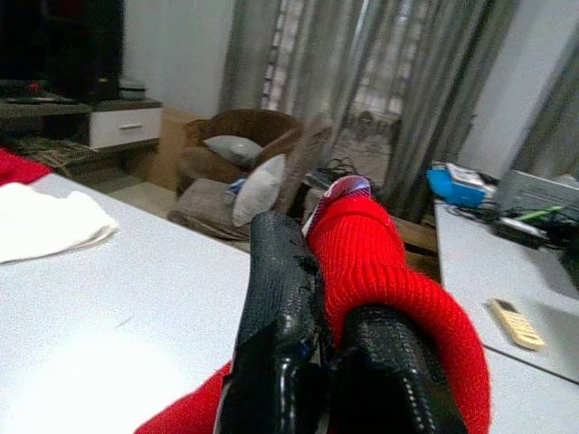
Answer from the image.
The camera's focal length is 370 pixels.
1. Can you tell how far the surface at (374, 239) is from the camera in cm? Leave out the unit.
8.1
2. When you look at this picture and think about how far things are from the camera, which would you say is nearer, the surface at (67, 257) or the surface at (230, 213)?
surface at (67, 257)
3. does the camera sit more than 30 cm from the surface at (56, 274)
(yes/no)
yes
4. nearer the camera? the surface at (304, 136) or the surface at (306, 283)
surface at (306, 283)
5. Estimate the real-world distance between the surface at (275, 189) and the surface at (306, 283). I need it in cm. Leave out the unit.
123.4
6. Could you tell me how far apart the surface at (67, 257) and the surface at (304, 136) really are in cm? Leave out the unit.
95.9
7. depth from camera for the surface at (275, 189)
I need it in cm. Leave out the unit.
129.6
8. Estimate, in the real 3D scene, the distance from the surface at (56, 274) to the surface at (374, 239). I need it in cm. Leave out the unit.
59.2
